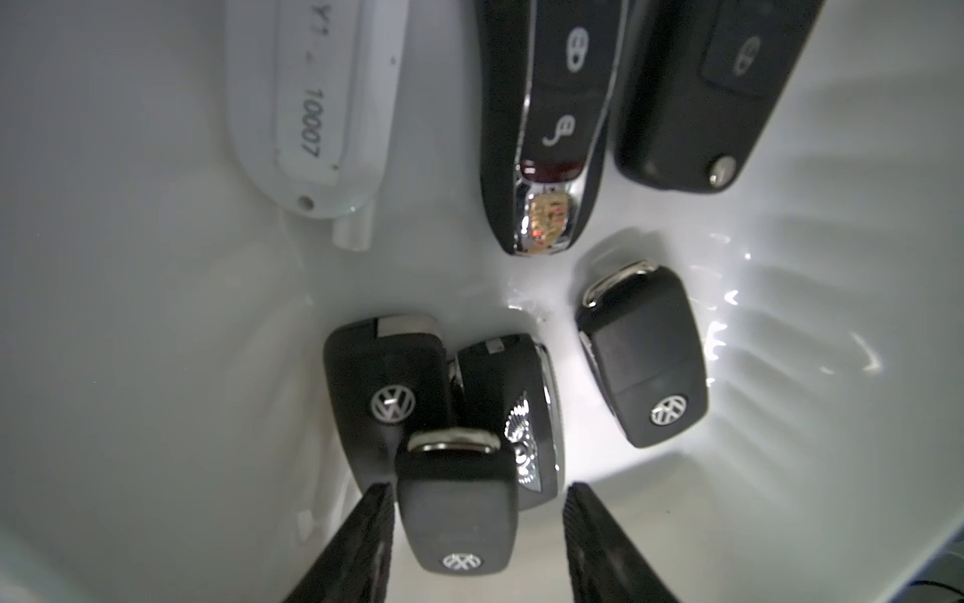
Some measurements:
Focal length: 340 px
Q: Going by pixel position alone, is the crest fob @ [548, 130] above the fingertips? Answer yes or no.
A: Yes.
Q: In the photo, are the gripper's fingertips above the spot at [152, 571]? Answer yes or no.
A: Yes.
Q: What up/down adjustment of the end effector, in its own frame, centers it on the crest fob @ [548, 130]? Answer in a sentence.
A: In the gripper's frame, the vertical correction needed to align with the crest fob @ [548, 130] is 87mm up.
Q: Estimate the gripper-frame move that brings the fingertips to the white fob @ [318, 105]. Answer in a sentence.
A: Using the gripper's own axes, the move from the fingertips to the white fob @ [318, 105] is 31mm left, 91mm up and 15mm forward.
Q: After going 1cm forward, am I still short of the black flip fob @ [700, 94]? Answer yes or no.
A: Yes
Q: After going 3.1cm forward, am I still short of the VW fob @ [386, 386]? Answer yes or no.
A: No
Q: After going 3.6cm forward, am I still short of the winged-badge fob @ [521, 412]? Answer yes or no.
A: No
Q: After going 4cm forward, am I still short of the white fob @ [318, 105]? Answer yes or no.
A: No
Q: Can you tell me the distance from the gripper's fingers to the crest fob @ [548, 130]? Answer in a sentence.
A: Measured at the fingertips, my distance to the crest fob @ [548, 130] is 89mm.
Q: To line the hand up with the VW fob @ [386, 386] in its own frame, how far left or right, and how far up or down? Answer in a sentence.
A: To center the VW fob @ [386, 386] on the tool axis, the gripper moves 25mm left and 27mm up.
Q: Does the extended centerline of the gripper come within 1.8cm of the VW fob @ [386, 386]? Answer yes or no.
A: No
